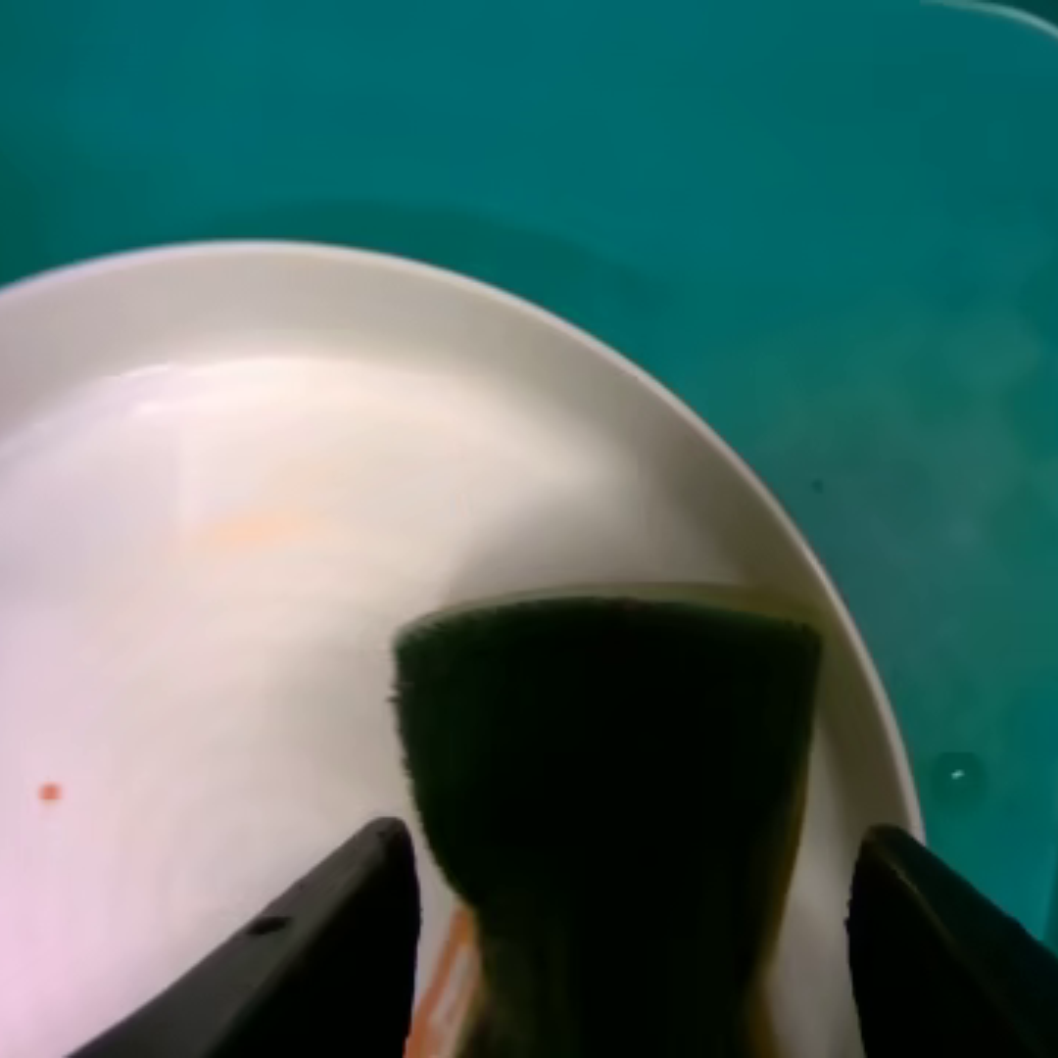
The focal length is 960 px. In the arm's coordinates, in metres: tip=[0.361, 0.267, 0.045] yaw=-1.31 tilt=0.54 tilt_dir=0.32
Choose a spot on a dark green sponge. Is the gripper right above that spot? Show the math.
Dark green sponge: at (612, 777)
Going straight down, the gripper lands at: (640, 796)
Gap right in the image ≈ -0.004 m
Gap up in the image ≈ 0.002 m
Image right, in the arm's axes = (cos(yaw), sin(yaw)) = (cos(-1.31), sin(-1.31)) = (0.258, -0.966)
Image up, in the arm's axes = (-sin(yaw), cos(yaw)) = (0.966, 0.258)
Move = gap right × image right + gap up × image up = -0.004 × (0.258, -0.966) + 0.002 × (0.966, 0.258) = (0.001, 0.004) m
Goal = tip + move = (0.361, 0.267) + (0.001, 0.004) = (0.362, 0.271) m
Distance to move = √(0.001² + 0.004²) = 0.004 m
Lined up (within 0.02 m)? 0.004 < 0.02, so yes
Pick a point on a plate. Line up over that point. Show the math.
Plate: at (142, 592)
Going straight down, the gripper lands at: (640, 796)
Gap right in the image ≈ -0.079 m
Gap up in the image ≈ 0.029 m
Image right, in the arm's axes = (cos(yaw), sin(yaw)) = (cos(-1.31), sin(-1.31)) = (0.258, -0.966)
Image up, in the arm's axes = (-sin(yaw), cos(yaw)) = (0.966, 0.258)
Move = gap right × image right + gap up × image up = -0.079 × (0.258, -0.966) + 0.029 × (0.966, 0.258) = (0.008, 0.084) m
Goal = tip + move = (0.361, 0.267) + (0.008, 0.084) = (0.369, 0.351) m
Distance to move = √(0.008² + 0.084²) = 0.084 m
Already lined up (within 0.02 m)? 0.084 ≥ 0.02, so no
